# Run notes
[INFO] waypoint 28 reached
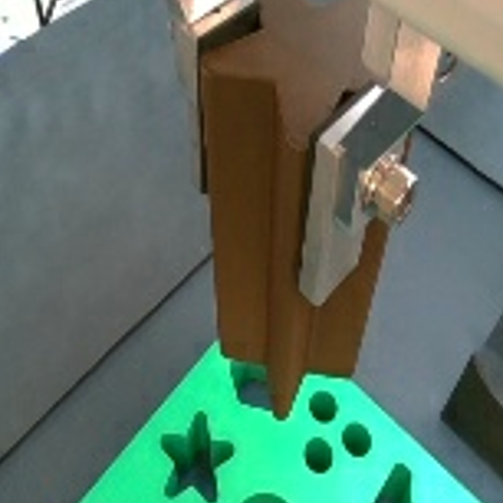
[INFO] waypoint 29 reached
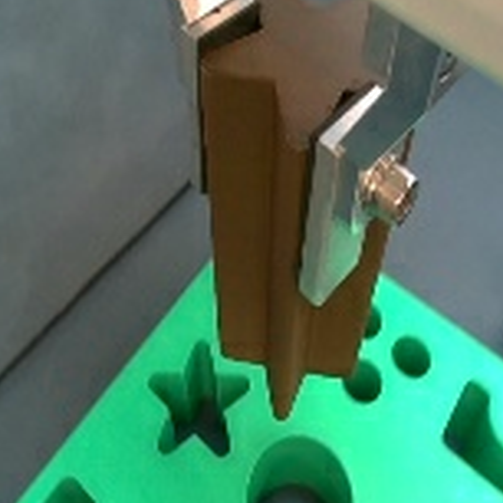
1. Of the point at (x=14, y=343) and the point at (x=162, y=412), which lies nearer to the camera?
The point at (x=162, y=412).
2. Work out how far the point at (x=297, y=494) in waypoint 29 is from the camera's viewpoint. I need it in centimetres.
29.6 cm.
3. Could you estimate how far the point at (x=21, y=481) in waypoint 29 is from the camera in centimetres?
30.5 cm.
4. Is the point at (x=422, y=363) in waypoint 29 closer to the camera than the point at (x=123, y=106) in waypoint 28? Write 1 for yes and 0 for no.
1
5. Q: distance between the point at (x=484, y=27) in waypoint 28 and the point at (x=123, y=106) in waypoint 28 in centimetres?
44.1 cm.
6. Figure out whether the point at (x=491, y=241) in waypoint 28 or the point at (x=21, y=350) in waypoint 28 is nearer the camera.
The point at (x=21, y=350) in waypoint 28.
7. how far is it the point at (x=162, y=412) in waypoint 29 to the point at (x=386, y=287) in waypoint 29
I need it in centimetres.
14.5 cm.
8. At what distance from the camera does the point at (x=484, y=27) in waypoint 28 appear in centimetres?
6.8 cm.
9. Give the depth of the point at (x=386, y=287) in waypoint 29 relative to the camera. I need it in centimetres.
31.5 cm.
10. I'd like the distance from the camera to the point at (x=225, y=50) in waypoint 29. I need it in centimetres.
13.4 cm.
